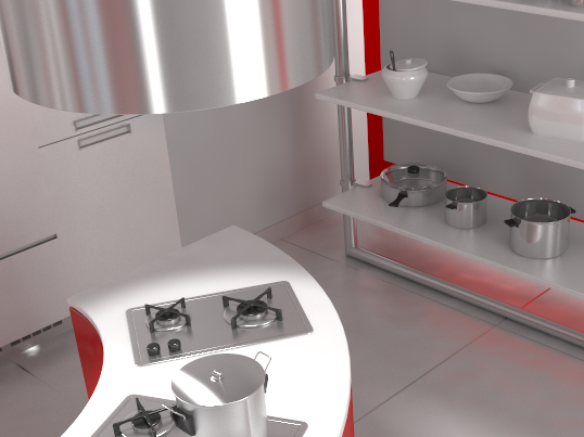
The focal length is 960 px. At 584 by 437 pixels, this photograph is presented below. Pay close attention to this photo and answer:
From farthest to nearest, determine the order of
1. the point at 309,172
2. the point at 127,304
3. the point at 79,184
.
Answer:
the point at 309,172, the point at 79,184, the point at 127,304

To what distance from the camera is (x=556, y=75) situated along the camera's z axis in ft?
12.9

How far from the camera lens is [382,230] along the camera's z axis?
5.03m

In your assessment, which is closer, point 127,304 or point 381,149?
point 127,304

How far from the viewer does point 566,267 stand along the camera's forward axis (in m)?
3.66

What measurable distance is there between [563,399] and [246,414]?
2.02 meters

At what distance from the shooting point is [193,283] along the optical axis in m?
2.78

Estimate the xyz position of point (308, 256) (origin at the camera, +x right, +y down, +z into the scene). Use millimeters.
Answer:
(85, 190, 4815)

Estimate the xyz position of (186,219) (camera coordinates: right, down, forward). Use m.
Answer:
(-0.49, 0.01, 4.57)

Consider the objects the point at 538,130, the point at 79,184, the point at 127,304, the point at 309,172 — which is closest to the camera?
the point at 127,304

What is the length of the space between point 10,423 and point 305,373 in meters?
1.84

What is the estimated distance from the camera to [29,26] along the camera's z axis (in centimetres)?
173

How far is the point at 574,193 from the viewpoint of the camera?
4.04m

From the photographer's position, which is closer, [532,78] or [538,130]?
[538,130]

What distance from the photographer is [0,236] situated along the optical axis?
3938mm

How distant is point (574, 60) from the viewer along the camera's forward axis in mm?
3834

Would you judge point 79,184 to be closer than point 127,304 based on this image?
No

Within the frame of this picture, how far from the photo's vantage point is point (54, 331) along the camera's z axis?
4.29 metres

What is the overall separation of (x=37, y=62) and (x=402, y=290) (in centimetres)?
291

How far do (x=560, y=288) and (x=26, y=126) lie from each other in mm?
2157

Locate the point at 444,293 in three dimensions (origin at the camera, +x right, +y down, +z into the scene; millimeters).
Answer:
(698, 342, 4357)

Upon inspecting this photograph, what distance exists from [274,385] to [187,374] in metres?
0.35

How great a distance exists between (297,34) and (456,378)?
89.9 inches
